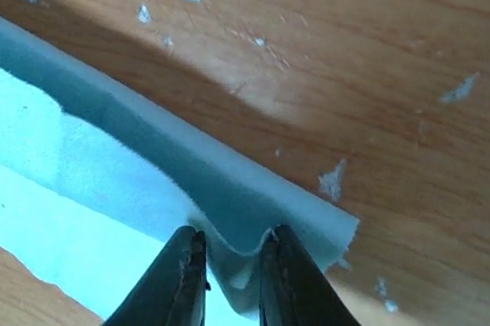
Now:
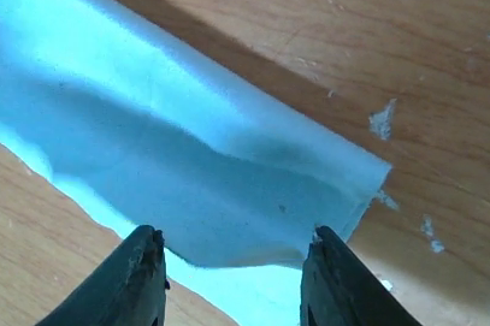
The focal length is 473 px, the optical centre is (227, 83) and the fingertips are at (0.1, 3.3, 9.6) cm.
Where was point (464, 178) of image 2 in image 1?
[416, 240]
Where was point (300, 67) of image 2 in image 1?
[245, 125]
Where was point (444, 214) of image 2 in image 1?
[398, 275]
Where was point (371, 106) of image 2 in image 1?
[320, 166]
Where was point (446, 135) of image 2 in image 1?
[398, 197]
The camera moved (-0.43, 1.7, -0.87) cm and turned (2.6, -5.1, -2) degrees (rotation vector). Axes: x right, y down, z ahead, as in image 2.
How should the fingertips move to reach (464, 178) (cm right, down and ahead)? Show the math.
Same point in image 1: (416, 240)
Lens distortion: small
Corrected for the turn = (416, 240) rotated by (-2.6, 5.1, 2) degrees = (464, 279)
Shift in y = 279 - 178 = 101 px
Pixels from centre = 279 - 83 = 196 px
Depth = (focal length × move down - pixels from centre × move ahead) / shift = (473 × 1.7 - 196 × (-0.87)) / 101 = (804.1 - (-170.52)) / 101 = 974.62 / 101 = 9.6 cm
Right of the camera = (x - centre x) × depth / focal length = (464 - 227) × 9.6 / 473 = 4.8 cm
Down from the camera = (y - centre y) × depth / focal length = (178 - 83) × 9.6 / 473 = 1.9 cm
Offset = (right, down, depth) - fingertips = (4.8, 1.9, 9.6) - (0.1, 3.3, 9.6) = (4.7, -1.4, 0.0) cm
Between the fingers? maybe
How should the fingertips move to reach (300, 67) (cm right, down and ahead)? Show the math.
Same point in image 1: (245, 125)
Lens distortion: small
Corrected for the turn = (245, 125) rotated by (-2.6, 5.1, 2) degrees = (286, 148)
Shift in y = 148 - 67 = 81 px
Pixels from centre = 148 - 83 = 65 px
Depth = (focal length × move down - pixels from centre × move ahead) / shift = (473 × 1.7 - 65 × (-0.87)) / 81 = (804.1 - (-56.55)) / 81 = 860.65 / 81 = 10.6 cm
Right of the camera = (x - centre x) × depth / focal length = (300 - 227) × 10.6 / 473 = 1.6 cm
Down from the camera = (y - centre y) × depth / focal length = (67 - 83) × 10.6 / 473 = -0.4 cm
Offset = (right, down, depth) - fingertips = (1.6, -0.4, 10.6) - (0.1, 3.3, 9.6) = (1.5, -3.7, 1.0) cm
Between the fingers? no
